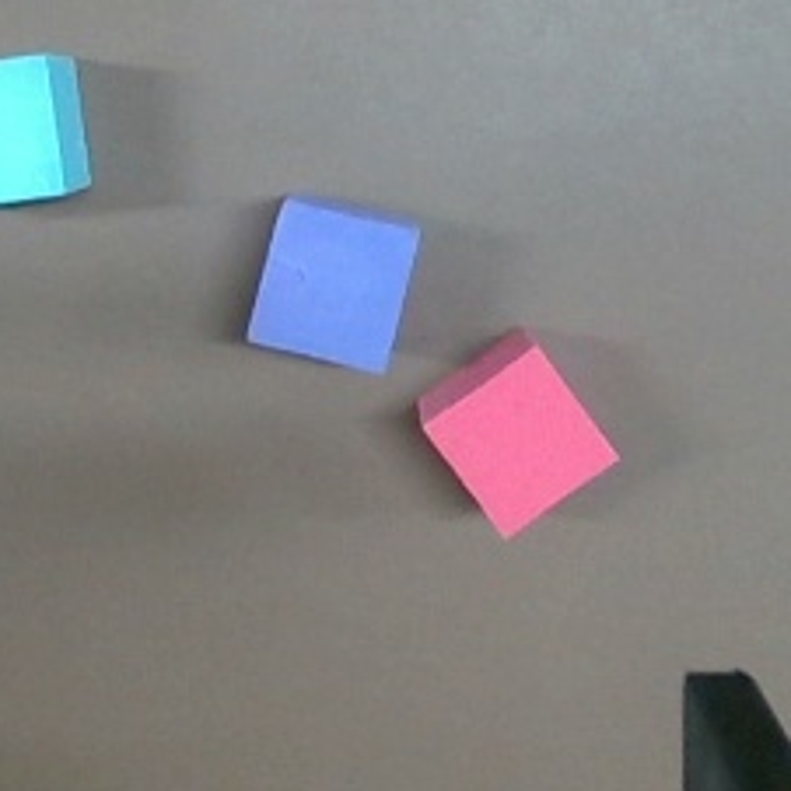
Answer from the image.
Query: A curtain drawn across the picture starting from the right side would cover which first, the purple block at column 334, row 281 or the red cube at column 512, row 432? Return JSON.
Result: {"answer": "the red cube"}
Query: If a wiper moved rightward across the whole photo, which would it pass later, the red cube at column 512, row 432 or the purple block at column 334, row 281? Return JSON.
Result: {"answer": "the red cube"}
